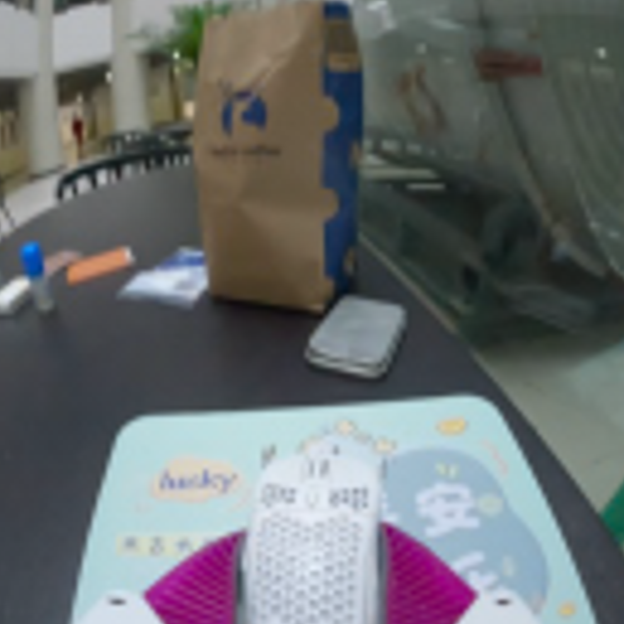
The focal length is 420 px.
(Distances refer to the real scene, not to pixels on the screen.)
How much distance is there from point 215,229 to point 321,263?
0.342ft

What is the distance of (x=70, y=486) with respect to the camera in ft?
0.729

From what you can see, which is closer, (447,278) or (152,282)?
(152,282)

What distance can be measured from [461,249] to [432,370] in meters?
1.390

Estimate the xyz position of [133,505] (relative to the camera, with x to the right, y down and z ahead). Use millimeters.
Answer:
(-105, 109, 212)

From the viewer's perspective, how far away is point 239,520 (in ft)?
0.676

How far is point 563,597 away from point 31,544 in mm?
302

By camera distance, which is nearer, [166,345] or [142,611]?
[142,611]

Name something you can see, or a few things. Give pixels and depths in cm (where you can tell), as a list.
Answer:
- white perforated mouse (312, 558)
- dark round table (12, 399): 29.7 cm
- brown paper bag (263, 94): 30.6 cm
- pale teal printed mouse mat (461, 471): 23.1 cm

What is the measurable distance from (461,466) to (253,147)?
28.5 centimetres

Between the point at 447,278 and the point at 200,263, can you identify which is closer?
the point at 200,263

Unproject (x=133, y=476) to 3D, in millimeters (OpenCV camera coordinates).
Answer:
(-112, 98, 231)

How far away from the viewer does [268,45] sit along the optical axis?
28.8 cm

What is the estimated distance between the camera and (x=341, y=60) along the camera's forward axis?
0.292 m

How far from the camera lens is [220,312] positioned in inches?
16.05

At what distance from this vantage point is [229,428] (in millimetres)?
269

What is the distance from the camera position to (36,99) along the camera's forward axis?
520.8cm

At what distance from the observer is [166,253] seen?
55.8 cm
